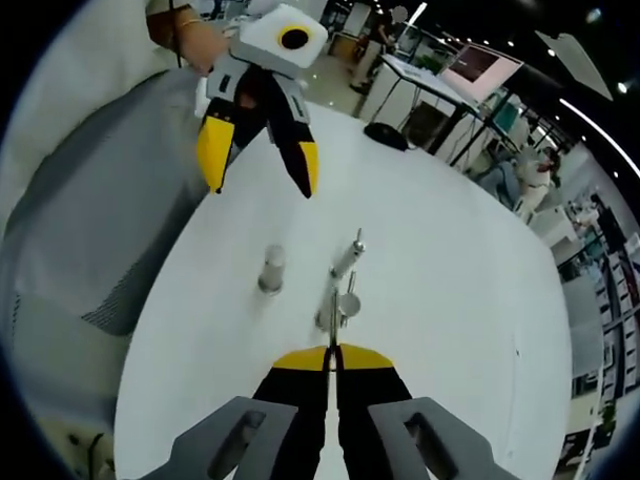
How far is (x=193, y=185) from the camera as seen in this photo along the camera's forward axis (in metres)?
0.278

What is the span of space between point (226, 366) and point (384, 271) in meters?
0.212

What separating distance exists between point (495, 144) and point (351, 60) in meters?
3.654

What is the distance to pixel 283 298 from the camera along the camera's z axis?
221 mm

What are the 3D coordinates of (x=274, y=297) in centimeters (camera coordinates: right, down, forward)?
(-4.6, 5.9, 21.9)

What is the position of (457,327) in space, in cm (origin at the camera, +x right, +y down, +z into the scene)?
(19.6, 12.4, 25.7)

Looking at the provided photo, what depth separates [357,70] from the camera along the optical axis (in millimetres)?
2793

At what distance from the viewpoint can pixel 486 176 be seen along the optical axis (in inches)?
60.63

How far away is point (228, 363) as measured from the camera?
0.170 metres

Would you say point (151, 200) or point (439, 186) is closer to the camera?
point (151, 200)

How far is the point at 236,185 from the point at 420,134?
249.7 centimetres

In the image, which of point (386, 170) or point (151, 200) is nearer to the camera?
point (151, 200)

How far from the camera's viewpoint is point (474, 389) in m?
0.207

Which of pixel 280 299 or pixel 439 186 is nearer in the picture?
pixel 280 299

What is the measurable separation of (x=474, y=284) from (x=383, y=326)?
0.695 feet

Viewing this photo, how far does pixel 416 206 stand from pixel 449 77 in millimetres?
628

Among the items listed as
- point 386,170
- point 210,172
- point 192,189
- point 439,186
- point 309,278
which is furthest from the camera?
point 439,186

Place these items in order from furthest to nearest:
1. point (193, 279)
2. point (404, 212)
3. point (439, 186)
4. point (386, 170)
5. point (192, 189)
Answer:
point (439, 186)
point (386, 170)
point (404, 212)
point (192, 189)
point (193, 279)

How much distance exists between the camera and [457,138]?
5.245 ft

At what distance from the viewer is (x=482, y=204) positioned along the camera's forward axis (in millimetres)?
481

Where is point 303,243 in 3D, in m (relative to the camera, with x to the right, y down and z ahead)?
(-0.020, 0.004, 0.263)

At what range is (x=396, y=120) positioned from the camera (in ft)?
5.737

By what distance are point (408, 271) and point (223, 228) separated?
24.3 centimetres
